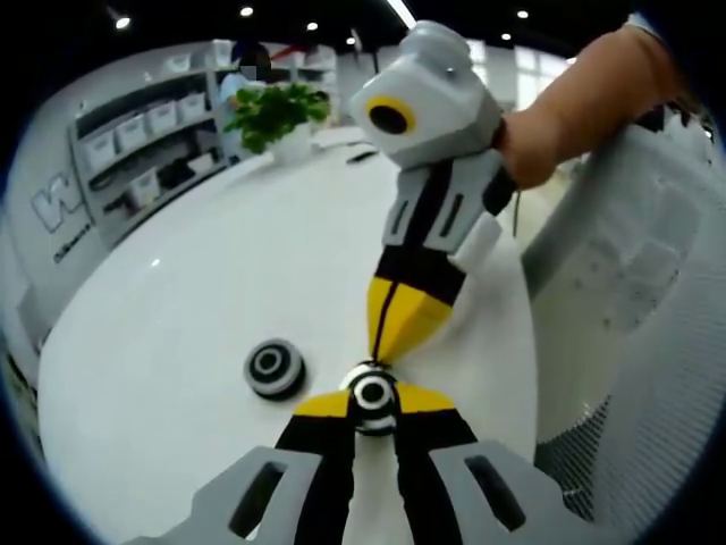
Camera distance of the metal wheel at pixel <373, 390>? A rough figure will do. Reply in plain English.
0.12 m or so.
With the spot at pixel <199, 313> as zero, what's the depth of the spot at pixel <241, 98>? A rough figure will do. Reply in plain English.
by 0.32 m
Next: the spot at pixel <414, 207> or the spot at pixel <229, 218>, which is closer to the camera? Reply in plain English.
The spot at pixel <414, 207> sits closer.
